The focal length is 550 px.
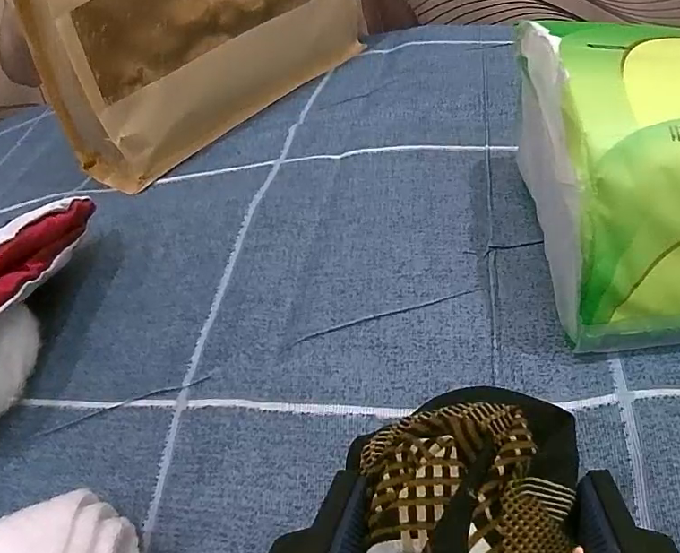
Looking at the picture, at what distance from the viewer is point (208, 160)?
261 mm

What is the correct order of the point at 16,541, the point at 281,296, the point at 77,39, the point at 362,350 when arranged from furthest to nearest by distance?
the point at 77,39 → the point at 281,296 → the point at 362,350 → the point at 16,541

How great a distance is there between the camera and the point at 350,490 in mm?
100

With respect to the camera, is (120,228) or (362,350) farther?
(120,228)

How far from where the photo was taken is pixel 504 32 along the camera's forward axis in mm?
313

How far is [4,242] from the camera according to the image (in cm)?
16.6

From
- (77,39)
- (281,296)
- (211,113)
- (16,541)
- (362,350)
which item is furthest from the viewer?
(211,113)

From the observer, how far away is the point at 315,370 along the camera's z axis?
15.4 cm

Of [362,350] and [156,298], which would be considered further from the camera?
[156,298]

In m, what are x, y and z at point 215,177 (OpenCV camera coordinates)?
(-0.058, -0.046, 0.247)

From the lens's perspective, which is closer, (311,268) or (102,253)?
(311,268)

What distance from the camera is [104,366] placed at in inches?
6.89

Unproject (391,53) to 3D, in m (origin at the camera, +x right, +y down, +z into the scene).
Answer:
(0.025, -0.134, 0.312)

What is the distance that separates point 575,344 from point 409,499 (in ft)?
0.213

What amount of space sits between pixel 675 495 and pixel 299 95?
0.860 feet

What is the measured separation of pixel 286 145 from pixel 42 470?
0.171m

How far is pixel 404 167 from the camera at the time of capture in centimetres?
21.8

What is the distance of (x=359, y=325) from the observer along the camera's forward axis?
0.532 ft

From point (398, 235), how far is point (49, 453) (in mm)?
138

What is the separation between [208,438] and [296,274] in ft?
0.208

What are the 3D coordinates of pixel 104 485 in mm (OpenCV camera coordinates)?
(-71, 56, 141)

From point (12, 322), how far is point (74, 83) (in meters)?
0.115

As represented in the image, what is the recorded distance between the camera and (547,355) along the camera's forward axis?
0.140 meters
